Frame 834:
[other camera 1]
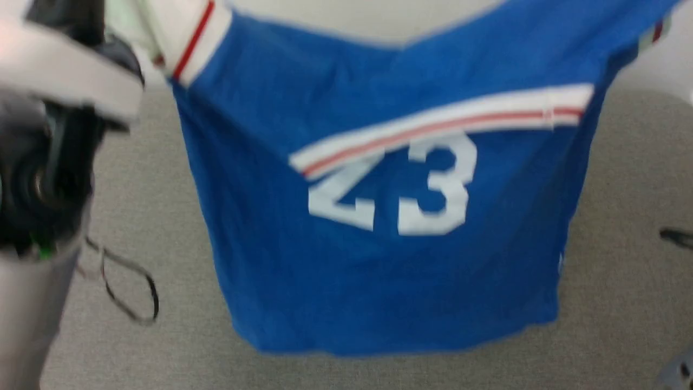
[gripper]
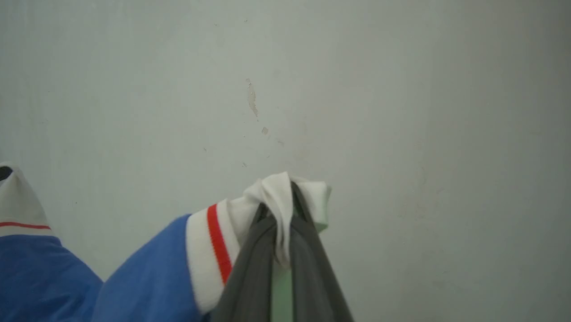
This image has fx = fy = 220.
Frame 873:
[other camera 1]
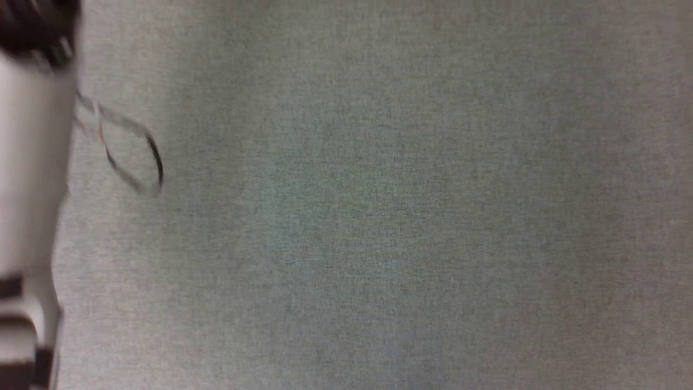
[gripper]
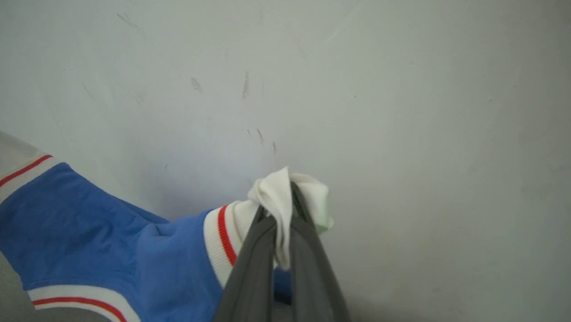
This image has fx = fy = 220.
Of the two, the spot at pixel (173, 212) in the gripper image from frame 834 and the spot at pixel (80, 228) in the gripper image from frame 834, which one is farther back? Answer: the spot at pixel (80, 228) in the gripper image from frame 834
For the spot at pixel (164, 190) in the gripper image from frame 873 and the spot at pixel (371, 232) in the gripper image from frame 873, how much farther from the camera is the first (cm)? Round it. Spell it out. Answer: eight centimetres
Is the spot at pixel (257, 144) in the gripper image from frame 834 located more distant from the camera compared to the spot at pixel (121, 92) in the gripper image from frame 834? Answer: nope
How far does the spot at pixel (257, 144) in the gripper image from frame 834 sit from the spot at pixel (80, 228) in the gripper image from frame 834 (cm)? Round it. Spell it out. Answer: eighty-five centimetres
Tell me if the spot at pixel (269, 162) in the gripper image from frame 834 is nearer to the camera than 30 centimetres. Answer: nope
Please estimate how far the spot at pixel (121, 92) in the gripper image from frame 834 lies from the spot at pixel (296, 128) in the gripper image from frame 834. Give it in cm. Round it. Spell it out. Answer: fifty-six centimetres
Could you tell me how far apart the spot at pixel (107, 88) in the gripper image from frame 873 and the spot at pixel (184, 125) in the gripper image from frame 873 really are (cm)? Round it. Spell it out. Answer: twelve centimetres
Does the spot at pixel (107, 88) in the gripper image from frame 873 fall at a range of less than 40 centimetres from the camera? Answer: yep
